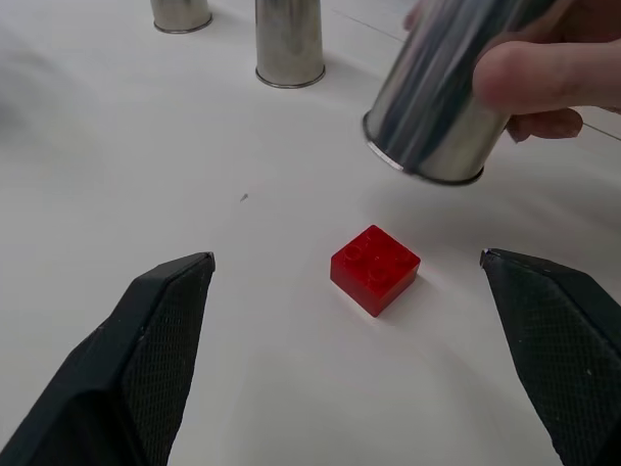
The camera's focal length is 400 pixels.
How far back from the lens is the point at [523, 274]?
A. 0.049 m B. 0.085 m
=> B.
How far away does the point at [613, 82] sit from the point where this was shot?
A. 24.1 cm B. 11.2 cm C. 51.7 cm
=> B.
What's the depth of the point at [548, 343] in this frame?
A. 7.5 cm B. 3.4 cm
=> A.
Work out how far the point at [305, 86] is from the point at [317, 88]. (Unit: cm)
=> 1.0 cm
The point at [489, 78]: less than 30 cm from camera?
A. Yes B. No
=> A.
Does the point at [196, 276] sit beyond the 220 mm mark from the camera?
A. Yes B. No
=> B.
